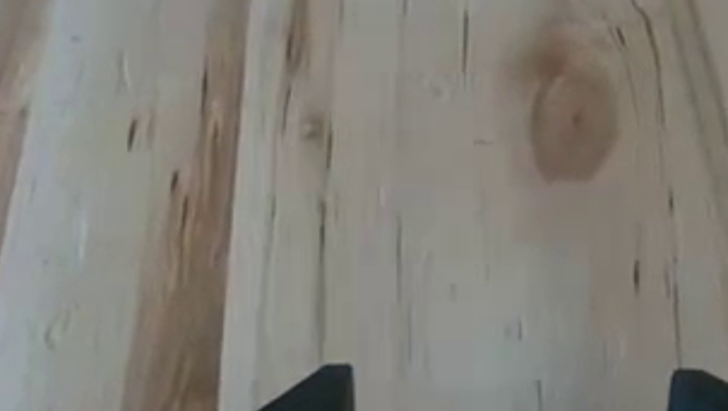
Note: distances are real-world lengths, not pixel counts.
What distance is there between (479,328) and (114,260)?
6.9 centimetres

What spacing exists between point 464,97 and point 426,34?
0.059ft

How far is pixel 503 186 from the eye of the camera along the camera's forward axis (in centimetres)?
14.6

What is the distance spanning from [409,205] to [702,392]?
6.9 cm

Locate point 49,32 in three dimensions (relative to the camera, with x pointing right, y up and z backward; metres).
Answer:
(-0.067, 0.037, -0.179)

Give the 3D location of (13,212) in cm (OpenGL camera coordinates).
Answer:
(-6.7, -0.2, -15.7)

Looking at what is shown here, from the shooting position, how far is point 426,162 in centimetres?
15.0

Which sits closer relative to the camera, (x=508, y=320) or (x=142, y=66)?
(x=508, y=320)

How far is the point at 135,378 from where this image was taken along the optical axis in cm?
13.7

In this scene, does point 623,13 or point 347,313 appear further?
point 623,13

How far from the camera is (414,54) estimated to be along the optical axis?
163 mm

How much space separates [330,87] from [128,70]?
0.043 m

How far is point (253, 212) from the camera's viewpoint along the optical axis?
0.150m

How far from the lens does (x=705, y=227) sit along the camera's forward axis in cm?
13.6

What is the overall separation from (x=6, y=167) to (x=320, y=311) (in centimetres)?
7.3

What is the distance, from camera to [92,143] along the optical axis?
16.3 centimetres

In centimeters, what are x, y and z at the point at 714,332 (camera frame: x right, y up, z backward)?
(6.0, -2.2, -12.6)

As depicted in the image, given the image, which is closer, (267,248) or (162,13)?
(267,248)

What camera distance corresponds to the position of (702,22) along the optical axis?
158 mm

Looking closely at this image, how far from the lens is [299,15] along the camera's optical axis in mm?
172

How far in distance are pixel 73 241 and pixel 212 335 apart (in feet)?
0.114
